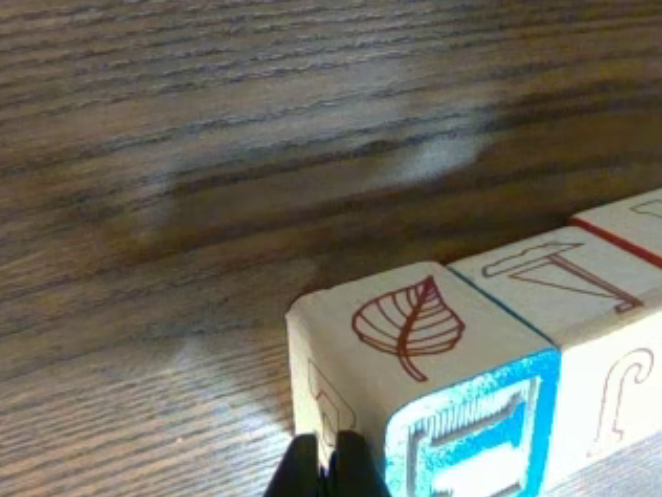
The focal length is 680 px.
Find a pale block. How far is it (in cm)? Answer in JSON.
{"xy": [422, 372], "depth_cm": 9.2}
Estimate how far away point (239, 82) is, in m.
0.093
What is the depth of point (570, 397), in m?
0.101
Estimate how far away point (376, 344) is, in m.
0.098
